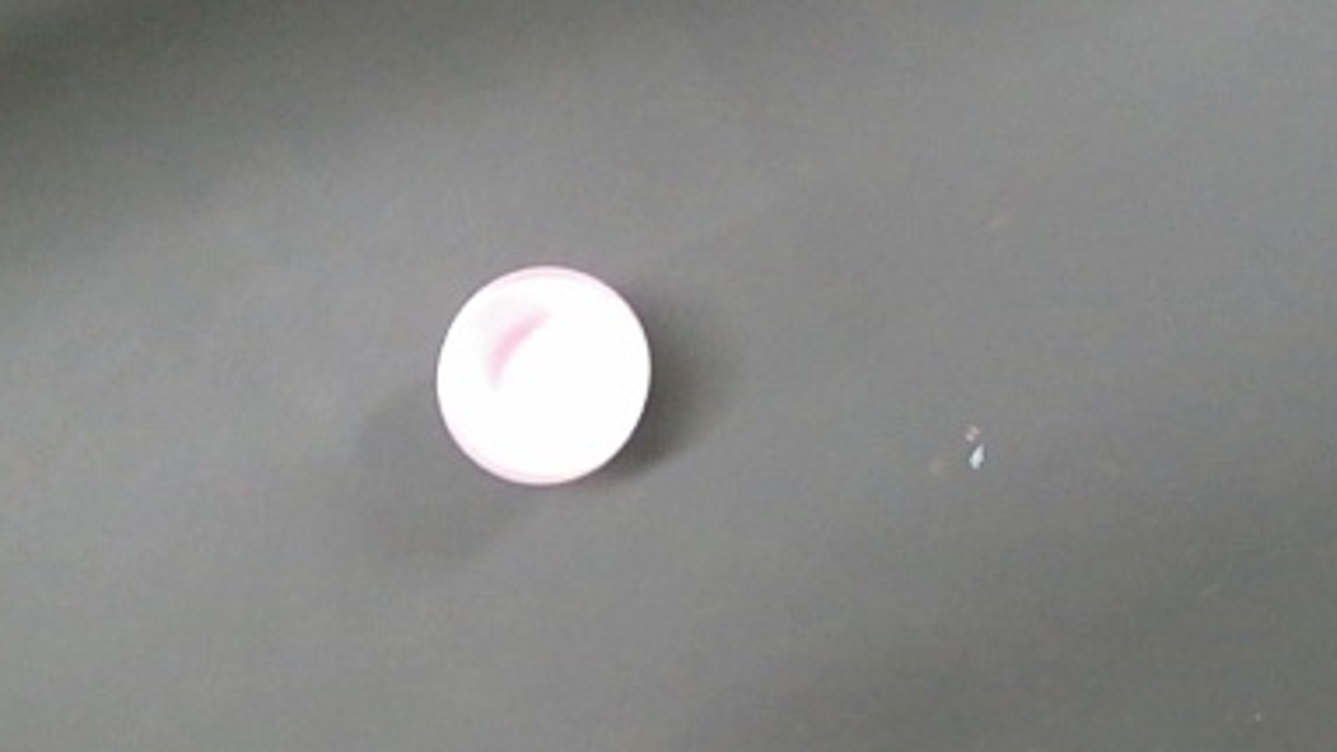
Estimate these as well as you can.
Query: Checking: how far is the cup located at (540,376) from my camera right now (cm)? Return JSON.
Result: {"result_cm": 54.1}
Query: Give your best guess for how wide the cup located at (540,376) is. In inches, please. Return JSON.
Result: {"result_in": 3.1}
